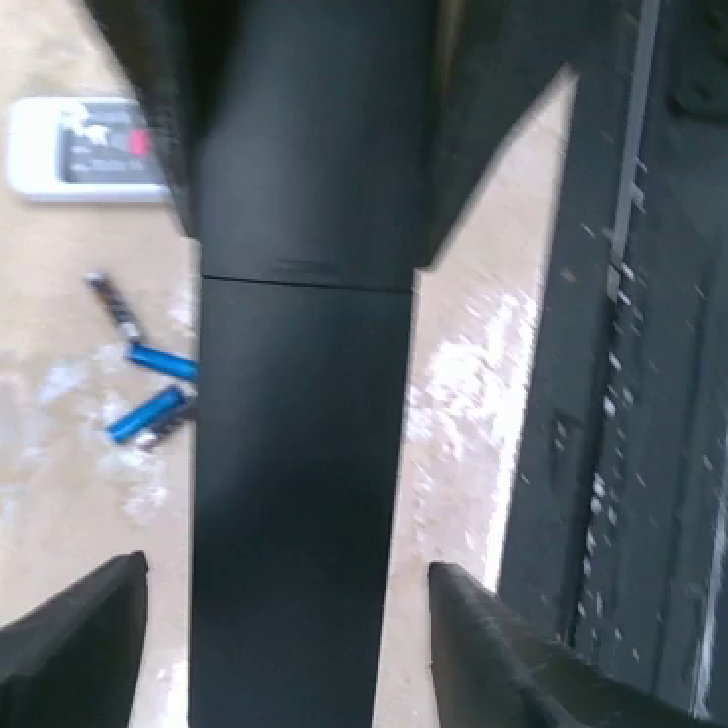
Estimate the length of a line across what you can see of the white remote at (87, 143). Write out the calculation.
Real size ≈ 5.5 cm
Edge pixels: (87, 97), (87, 200)
Apparent size = 200 - 97 = 103 px
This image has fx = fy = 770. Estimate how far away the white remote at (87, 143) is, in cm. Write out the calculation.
Depth = focal length × real size / apparent size = 770 × 5.5 / 103 = 41.1 cm
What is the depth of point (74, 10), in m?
0.425
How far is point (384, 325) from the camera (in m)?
0.134
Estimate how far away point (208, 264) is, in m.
0.132
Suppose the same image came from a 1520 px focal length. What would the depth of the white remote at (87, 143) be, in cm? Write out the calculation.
Depth = focal length × real size / apparent size = 1520 × 5.5 / 103 = 81.2 cm
